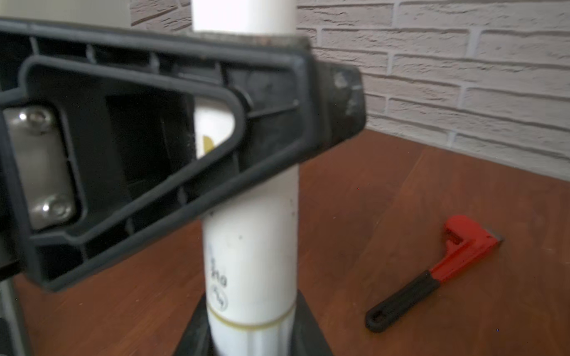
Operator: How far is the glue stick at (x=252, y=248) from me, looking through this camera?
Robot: 64 millimetres
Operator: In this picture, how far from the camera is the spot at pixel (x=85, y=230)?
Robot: 63 millimetres
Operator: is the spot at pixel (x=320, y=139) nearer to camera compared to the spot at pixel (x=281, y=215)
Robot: yep
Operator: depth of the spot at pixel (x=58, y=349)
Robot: 381 millimetres
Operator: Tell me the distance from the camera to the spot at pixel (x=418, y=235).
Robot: 466 millimetres
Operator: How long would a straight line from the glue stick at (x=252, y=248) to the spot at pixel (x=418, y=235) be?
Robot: 456 millimetres
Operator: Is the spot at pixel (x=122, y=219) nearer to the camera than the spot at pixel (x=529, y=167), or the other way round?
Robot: the spot at pixel (x=122, y=219)
